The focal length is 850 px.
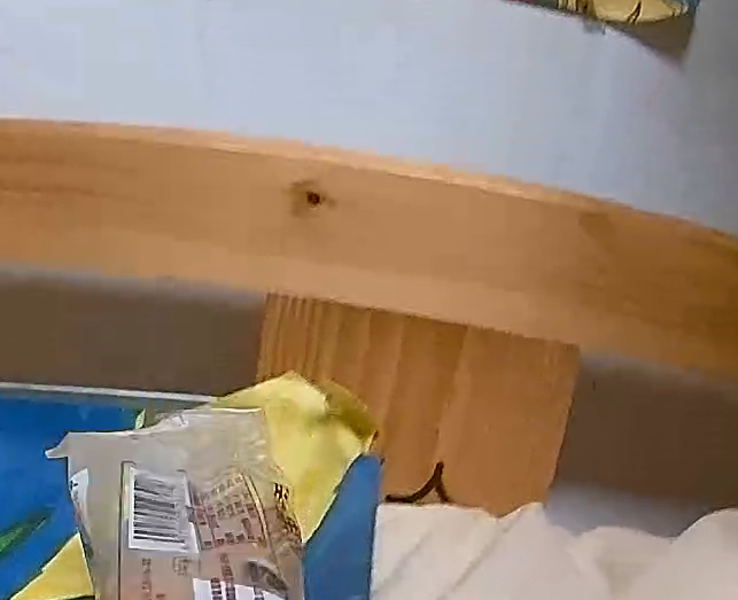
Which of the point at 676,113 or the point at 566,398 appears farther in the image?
the point at 676,113

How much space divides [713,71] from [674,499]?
0.648 ft

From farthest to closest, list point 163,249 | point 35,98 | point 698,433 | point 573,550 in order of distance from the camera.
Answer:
point 35,98, point 698,433, point 163,249, point 573,550

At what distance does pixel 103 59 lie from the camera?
0.365 metres

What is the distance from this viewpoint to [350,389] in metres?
0.315

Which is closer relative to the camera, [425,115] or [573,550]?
[573,550]

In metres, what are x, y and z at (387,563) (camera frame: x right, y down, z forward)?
(0.007, 0.082, 0.261)

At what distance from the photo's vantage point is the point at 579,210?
310 millimetres

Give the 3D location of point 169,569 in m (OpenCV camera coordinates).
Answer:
(-0.036, 0.048, 0.146)

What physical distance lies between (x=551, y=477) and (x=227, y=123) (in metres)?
0.200

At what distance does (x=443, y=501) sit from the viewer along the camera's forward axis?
0.323 m

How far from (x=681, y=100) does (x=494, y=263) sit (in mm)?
147

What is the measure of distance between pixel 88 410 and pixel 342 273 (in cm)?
10.5

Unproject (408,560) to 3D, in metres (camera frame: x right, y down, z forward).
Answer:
(0.013, 0.082, 0.264)

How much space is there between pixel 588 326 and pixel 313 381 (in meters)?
0.105

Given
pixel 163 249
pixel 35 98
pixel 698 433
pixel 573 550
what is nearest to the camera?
pixel 573 550

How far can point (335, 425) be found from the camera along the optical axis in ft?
0.952

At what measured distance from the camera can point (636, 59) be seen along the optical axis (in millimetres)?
375

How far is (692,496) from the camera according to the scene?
0.334 meters

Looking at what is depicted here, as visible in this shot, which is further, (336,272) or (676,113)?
(676,113)

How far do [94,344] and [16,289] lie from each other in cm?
3.8

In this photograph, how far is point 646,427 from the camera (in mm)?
328

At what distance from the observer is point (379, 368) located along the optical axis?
1.031ft
